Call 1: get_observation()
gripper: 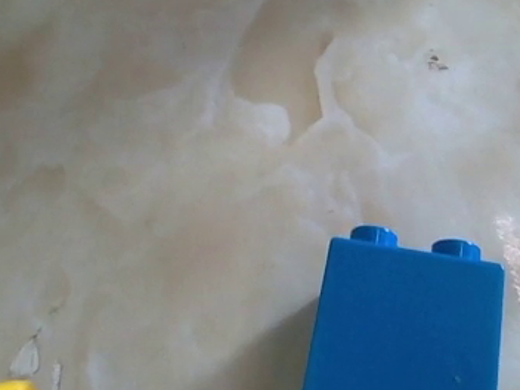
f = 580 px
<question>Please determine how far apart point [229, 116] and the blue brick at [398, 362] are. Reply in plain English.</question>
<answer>Around 8.5 centimetres, point to point.</answer>
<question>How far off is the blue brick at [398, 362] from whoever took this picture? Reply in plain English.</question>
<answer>It's 9.5 centimetres away.</answer>
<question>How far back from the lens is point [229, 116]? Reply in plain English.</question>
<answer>Looks like 15.7 centimetres.</answer>
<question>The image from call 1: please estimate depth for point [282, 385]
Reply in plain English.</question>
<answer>12.7 centimetres from the camera.</answer>
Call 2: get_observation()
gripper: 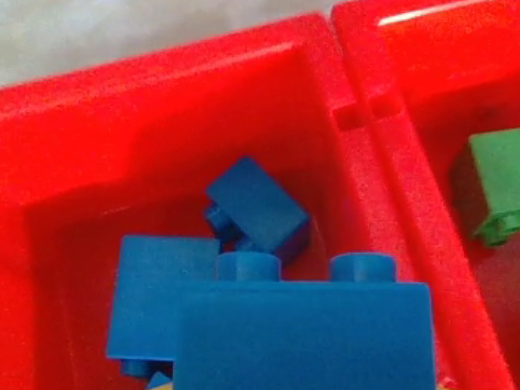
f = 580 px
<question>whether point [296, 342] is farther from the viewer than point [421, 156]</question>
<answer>No</answer>
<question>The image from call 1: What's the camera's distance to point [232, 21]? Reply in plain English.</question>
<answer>That's 17.1 centimetres.</answer>
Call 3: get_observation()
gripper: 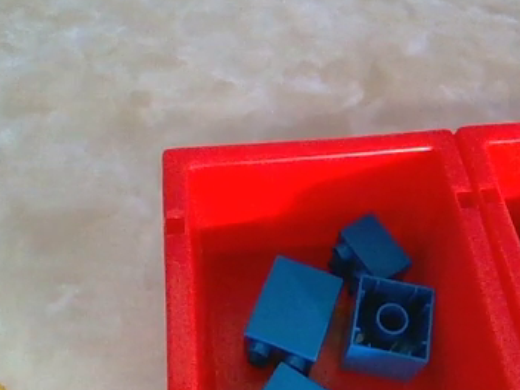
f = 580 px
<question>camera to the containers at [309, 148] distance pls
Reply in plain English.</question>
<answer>Close to 23.4 centimetres.</answer>
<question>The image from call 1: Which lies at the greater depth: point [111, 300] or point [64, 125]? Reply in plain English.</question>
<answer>Looks like point [64, 125].</answer>
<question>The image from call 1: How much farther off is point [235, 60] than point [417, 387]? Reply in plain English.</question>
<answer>7.2 centimetres more distance.</answer>
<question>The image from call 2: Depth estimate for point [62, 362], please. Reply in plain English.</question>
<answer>Close to 20.1 centimetres.</answer>
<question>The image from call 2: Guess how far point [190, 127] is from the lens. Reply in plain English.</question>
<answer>Estimated at 18.2 centimetres.</answer>
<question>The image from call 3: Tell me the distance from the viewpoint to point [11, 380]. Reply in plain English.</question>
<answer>Close to 26.4 centimetres.</answer>
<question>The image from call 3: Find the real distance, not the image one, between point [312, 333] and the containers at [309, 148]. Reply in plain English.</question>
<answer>Around 7.6 centimetres, point to point.</answer>
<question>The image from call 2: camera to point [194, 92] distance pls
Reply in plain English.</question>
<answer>That's 16.5 centimetres.</answer>
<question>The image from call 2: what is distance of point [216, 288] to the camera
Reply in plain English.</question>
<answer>It's about 7.0 centimetres away.</answer>
